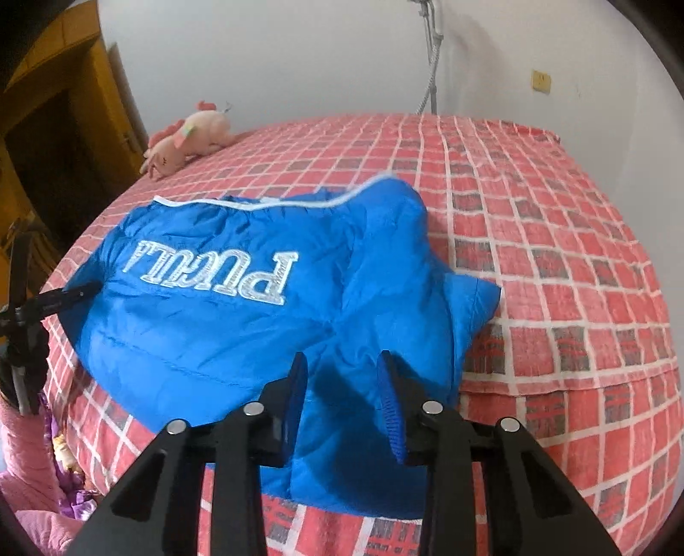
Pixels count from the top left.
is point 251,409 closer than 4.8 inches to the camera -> yes
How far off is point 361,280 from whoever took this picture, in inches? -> 7.1 inches
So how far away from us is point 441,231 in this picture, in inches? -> 10.6 inches
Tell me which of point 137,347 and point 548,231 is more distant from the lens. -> point 548,231
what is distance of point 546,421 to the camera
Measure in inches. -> 5.1 inches
